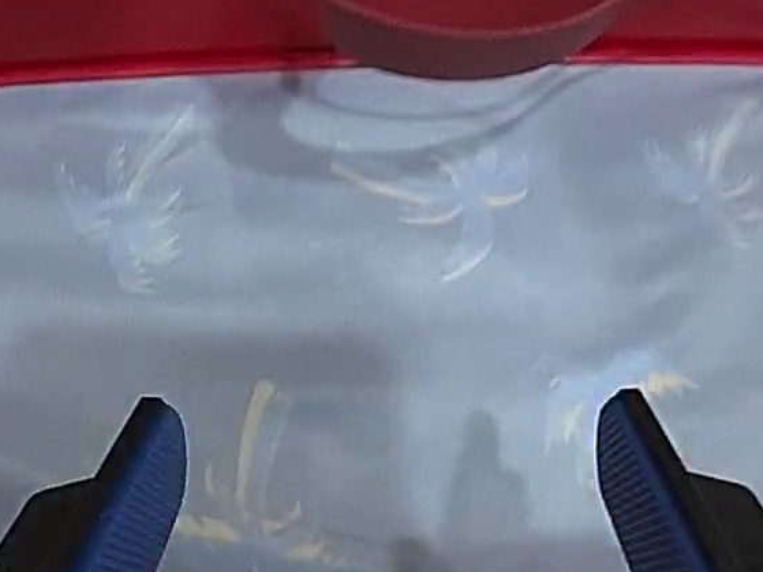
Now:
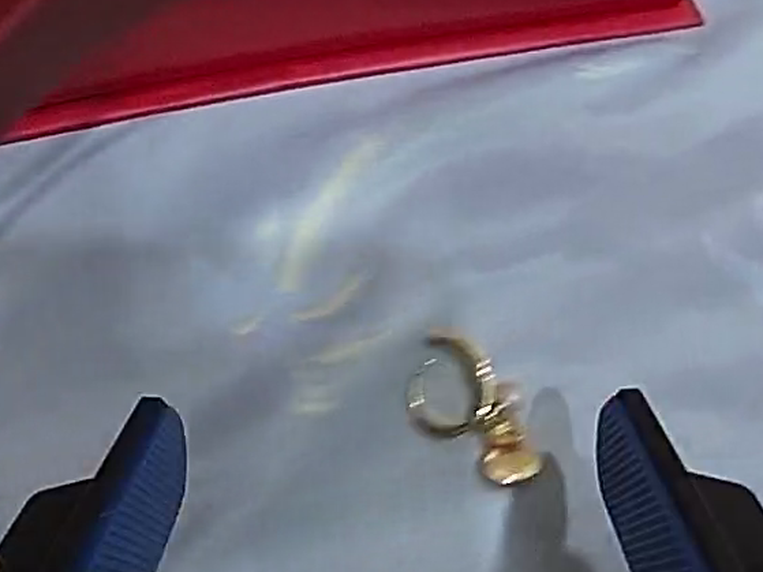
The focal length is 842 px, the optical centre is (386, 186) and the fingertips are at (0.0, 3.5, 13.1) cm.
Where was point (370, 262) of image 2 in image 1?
[757, 170]
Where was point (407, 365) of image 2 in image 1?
out of view
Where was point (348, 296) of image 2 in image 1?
[748, 187]
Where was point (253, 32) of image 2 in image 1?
[687, 21]
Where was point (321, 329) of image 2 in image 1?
[737, 203]
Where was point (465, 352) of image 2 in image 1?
out of view
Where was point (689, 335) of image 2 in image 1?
out of view
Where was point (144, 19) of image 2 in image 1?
out of view
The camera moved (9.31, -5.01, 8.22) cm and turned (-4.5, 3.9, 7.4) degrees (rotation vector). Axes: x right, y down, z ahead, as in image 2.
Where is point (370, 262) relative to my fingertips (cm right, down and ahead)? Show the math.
In image 1: (757, 170)
Lens distortion: too large to triangulate
Depth by eye ≈ 15.5 cm
Right of the camera = (x - centre x) × depth / focal length = (370 - 386) × 15.5 / 842 = -0.3 cm
Down from the camera = (y - centre y) × depth / focal length = (262 - 186) × 15.5 / 842 = 1.4 cm
Offset = (right, down, depth) - fingertips = (-0.3, 1.4, 15.5) - (0.0, 3.5, 13.1) = (-0.3, -2.1, 2.4) cm
Between the fingers? no
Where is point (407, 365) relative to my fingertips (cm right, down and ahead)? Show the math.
In image 1: out of view, so can't triangulate
Depth by eye ≈ 14.6 cm
Right of the camera = (x - centre x) × depth / focal length = (407 - 386) × 14.6 / 842 = 0.4 cm
Down from the camera = (y - centre y) × depth / focal length = (365 - 186) × 14.6 / 842 = 3.1 cm
Offset = (right, down, depth) - fingertips = (0.4, 3.1, 14.6) - (0.0, 3.5, 13.1) = (0.4, -0.4, 1.5) cm
Between the fingers? no
